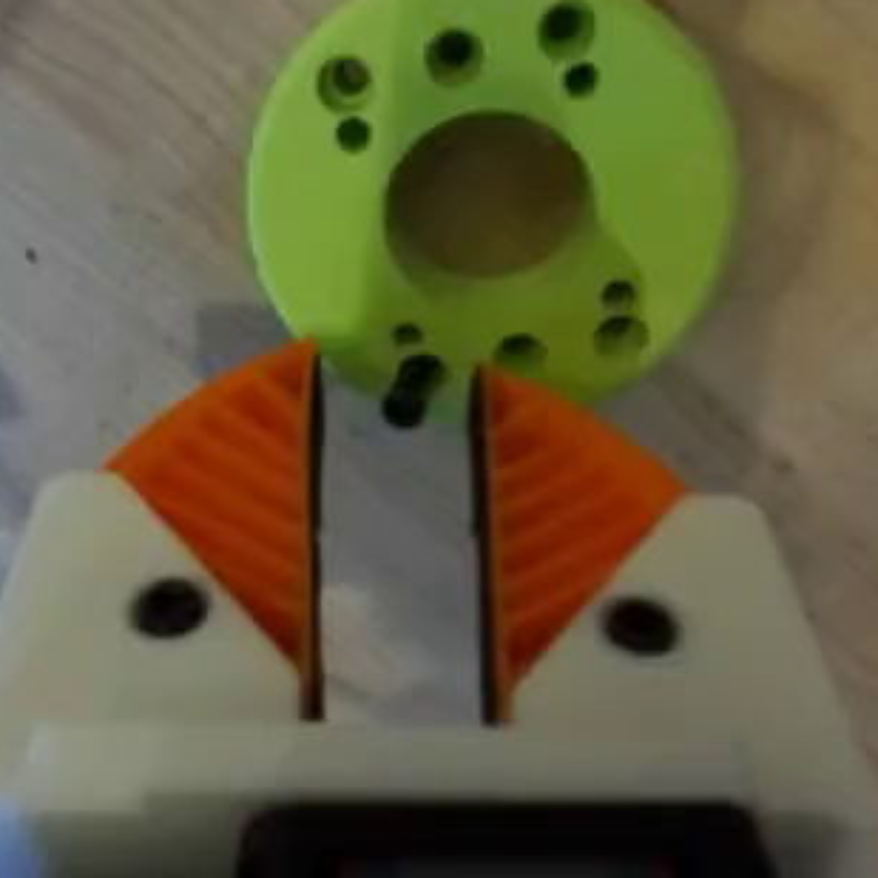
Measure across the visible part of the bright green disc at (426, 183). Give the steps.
Physical size ≈ 8.7 cm
Edge pixels: (244, 198), (737, 158)
Apparent size = √((737 - 244)² + (198 - 158)²) = 495 px
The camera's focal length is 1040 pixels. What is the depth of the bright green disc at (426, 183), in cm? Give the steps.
Distance = focal length × physical size / apparent size = 1040 × 8.7 / 495 = 18.3 cm
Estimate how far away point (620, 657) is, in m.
0.14
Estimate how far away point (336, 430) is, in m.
0.23
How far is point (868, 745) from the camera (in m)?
0.26
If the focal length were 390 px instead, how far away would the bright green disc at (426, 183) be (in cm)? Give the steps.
Distance = focal length × physical size / apparent size = 390 × 8.7 / 495 = 6.9 cm
